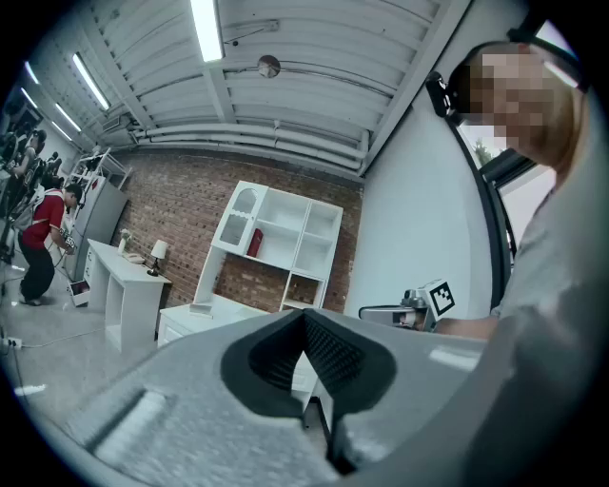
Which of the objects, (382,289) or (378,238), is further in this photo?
(378,238)

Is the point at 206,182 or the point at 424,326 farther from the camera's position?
the point at 206,182

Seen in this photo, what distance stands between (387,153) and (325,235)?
3.694 ft

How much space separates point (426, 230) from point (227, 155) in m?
2.324

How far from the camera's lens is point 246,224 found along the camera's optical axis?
1135mm

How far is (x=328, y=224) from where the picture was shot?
4.825ft

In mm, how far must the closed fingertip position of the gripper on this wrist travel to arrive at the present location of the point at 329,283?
1370

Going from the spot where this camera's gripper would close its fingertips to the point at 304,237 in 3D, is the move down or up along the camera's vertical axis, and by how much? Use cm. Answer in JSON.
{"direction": "up", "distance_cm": 8.8}

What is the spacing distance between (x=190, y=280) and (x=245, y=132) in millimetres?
1839

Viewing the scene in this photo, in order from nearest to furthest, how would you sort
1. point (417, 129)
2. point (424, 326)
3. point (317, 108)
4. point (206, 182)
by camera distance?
point (424, 326), point (417, 129), point (317, 108), point (206, 182)

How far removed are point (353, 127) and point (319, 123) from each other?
415mm

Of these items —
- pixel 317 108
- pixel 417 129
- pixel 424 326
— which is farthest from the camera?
pixel 317 108

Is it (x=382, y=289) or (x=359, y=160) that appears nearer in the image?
(x=382, y=289)

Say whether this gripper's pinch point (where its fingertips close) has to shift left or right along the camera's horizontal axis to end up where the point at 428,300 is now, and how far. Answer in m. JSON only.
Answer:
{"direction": "right", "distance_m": 0.211}

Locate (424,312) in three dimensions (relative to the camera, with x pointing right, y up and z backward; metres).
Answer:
(0.216, -0.128, -0.196)

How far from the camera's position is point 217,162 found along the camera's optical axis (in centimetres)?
164.7

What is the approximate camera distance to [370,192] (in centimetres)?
151.9

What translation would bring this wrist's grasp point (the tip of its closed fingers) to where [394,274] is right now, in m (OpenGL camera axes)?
(0.573, -0.161, -0.712)

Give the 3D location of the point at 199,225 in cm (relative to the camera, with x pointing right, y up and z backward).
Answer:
(-119.5, 17.6, -142.0)

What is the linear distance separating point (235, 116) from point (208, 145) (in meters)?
0.538

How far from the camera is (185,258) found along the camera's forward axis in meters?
1.318

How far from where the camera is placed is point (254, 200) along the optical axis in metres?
1.222

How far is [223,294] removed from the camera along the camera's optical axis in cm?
128.1

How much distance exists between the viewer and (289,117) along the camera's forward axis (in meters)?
1.437

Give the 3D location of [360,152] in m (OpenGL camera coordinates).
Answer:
(0.578, 0.917, -1.287)

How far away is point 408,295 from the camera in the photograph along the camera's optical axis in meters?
0.258

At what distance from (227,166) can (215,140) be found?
1.455 feet
